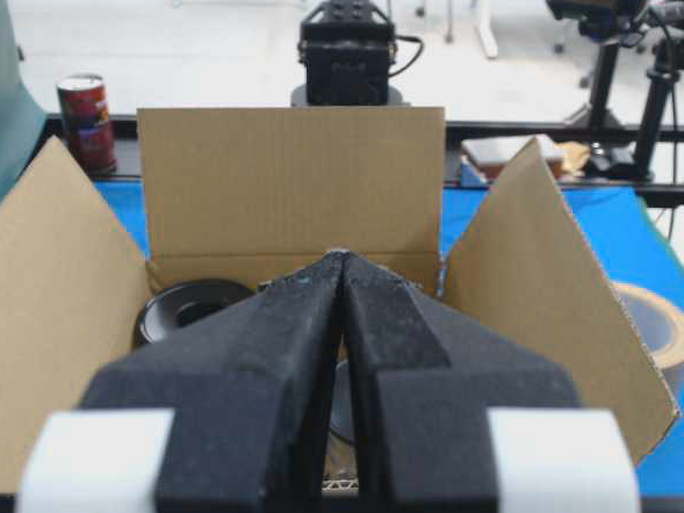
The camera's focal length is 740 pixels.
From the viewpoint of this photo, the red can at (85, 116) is 81 centimetres away.
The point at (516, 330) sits 40 centimetres from the camera.
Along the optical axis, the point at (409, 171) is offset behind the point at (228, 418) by 43 centimetres.
